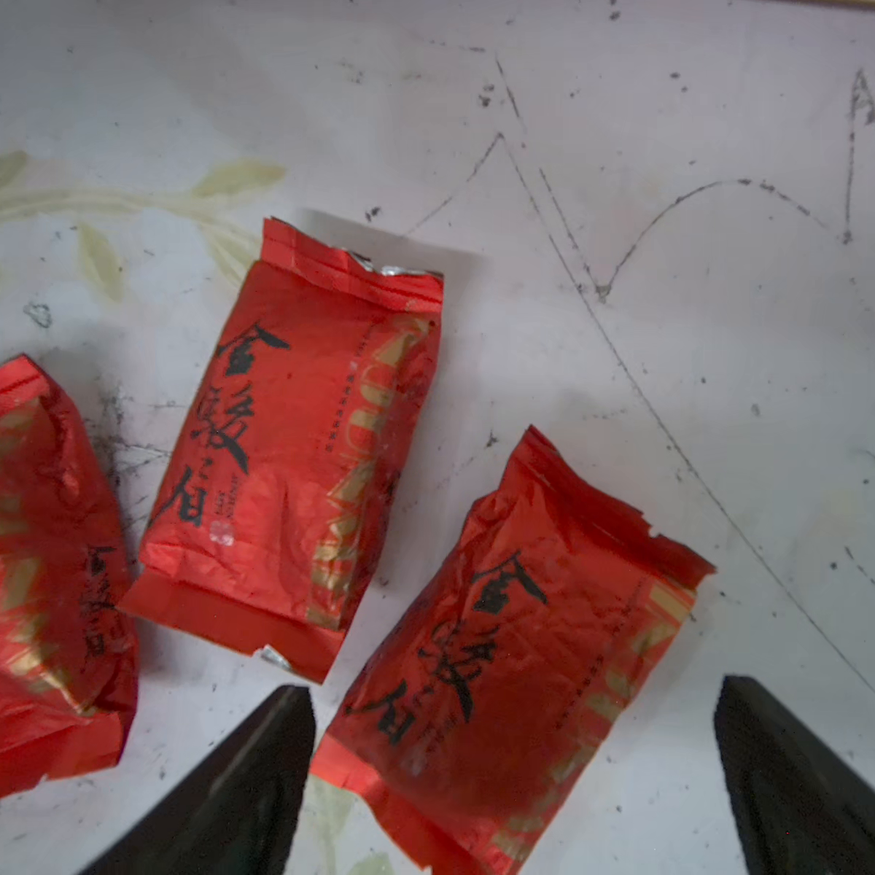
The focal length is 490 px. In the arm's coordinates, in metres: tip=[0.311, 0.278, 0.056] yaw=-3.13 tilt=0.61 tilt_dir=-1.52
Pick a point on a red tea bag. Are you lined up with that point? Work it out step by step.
Red tea bag: pixel (490, 694)
Where the gripper would land if it went straight down: (514, 685)
Error right in the image ~ -0.005 m
Error up in the image ~ -0.002 m
Image right, in the arm's axes = (cos(yaw), sin(yaw)) = (cos(-3.13), sin(-3.13)) = (-1.000, -0.012)
Image up, in the arm's axes = (-sin(yaw), cos(yaw)) = (0.012, -1.000)
Move = error right * image right + error up * image up = -0.005 * (-1.000, -0.012) + (-0.002) * (0.012, -1.000) = (0.005, 0.002) m
Target = tip + move = (0.311, 0.278) + (0.005, 0.002) = (0.316, 0.280) m
Length of the move = sqrt(0.005**2 + 0.002**2) = 0.005 m
Lined up (within 0.02 m)? 0.005 < 0.02, so yes
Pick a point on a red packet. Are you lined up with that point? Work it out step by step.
Red packet: pixel (271, 508)
Where the gripper would land if it went straight down: (514, 685)
Error right in the image ~ -0.056 m
Error up in the image ~ 0.035 m
Image right, in the arm's axes = (cos(yaw), sin(yaw)) = (cos(-3.13), sin(-3.13)) = (-1.000, -0.012)
Image up, in the arm's axes = (-sin(yaw), cos(yaw)) = (0.012, -1.000)
Move = error right * image right + error up * image up = -0.056 * (-1.000, -0.012) + 0.035 * (0.012, -1.000) = (0.056, -0.034) m
Target = tip + move = (0.311, 0.278) + (0.056, -0.034) = (0.367, 0.244) m
Length of the move = sqrt(0.056**2 + (-0.034)**2) = 0.066 m
Lined up (within 0.02 m)? 0.066 >= 0.02, so no
